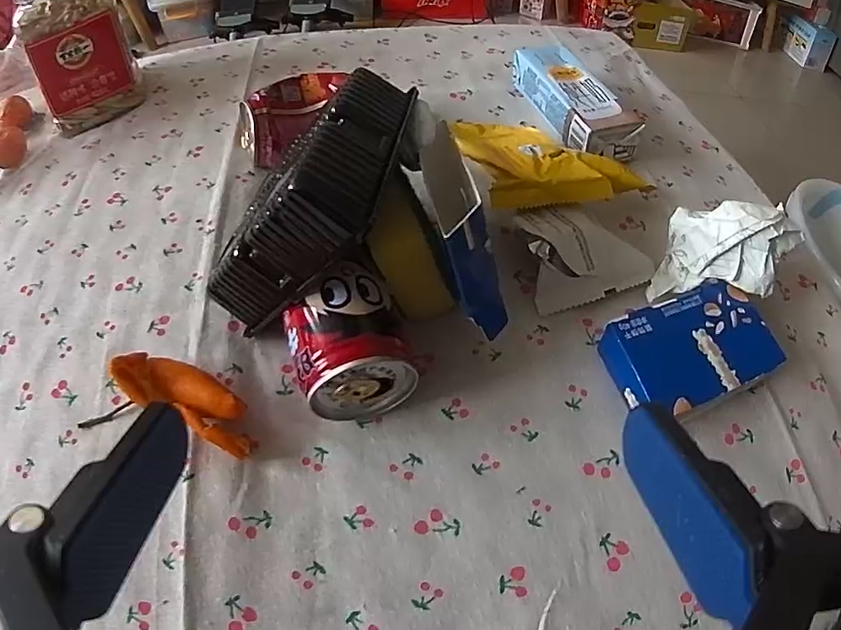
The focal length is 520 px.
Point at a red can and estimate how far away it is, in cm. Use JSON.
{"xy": [347, 349], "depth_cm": 19.9}
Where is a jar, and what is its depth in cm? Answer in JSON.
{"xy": [67, 22], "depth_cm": 31.6}
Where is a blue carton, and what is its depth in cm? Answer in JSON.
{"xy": [680, 353], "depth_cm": 22.2}
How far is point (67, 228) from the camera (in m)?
0.308
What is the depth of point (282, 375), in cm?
24.5
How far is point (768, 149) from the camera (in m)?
0.922
